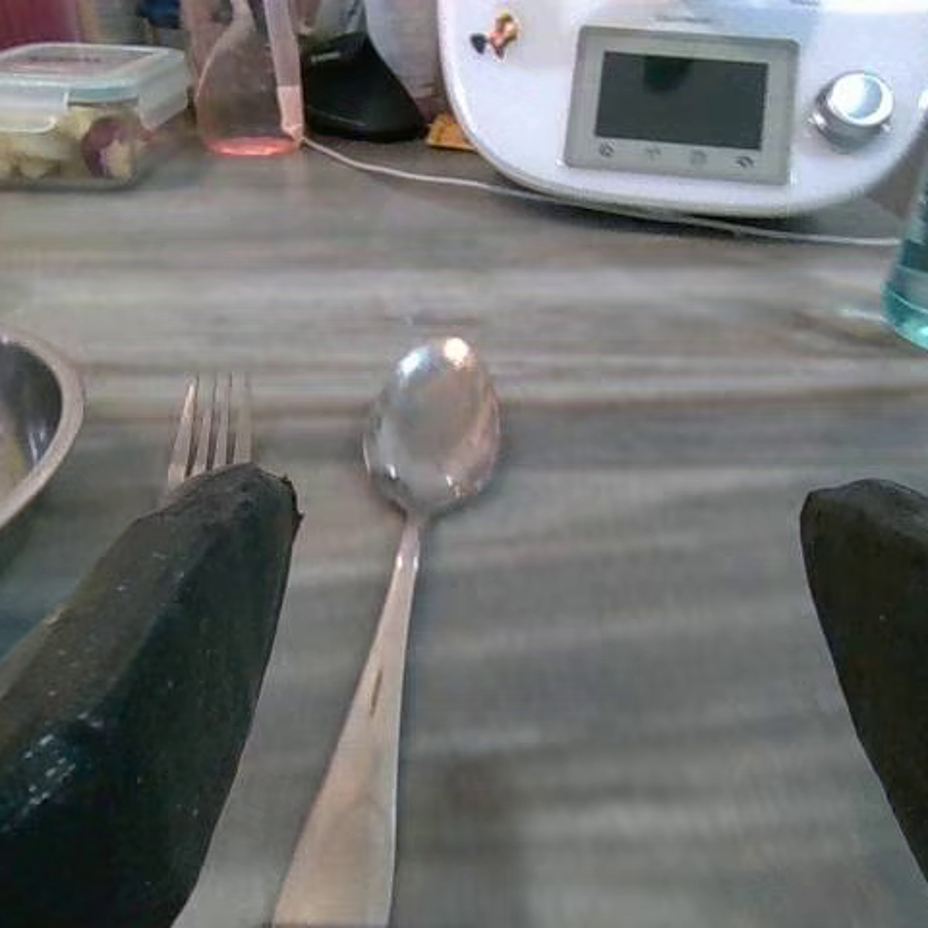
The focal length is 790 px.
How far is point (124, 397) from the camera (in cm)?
27.3
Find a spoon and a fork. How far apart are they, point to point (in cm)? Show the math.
Spoon: at (432, 430), depth ≈ 23.5 cm
Fork: at (213, 435), depth ≈ 24.9 cm
Gap across the image ≈ 7.0 cm
Depth gap = 24.9 - 23.5 = 1.4 cm
Distance = sqrt(gap across the image^2 + depth gap^2) = sqrt(7.0^2 + 1.4^2) = 7.1 cm
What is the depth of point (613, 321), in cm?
34.7
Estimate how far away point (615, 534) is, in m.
0.226
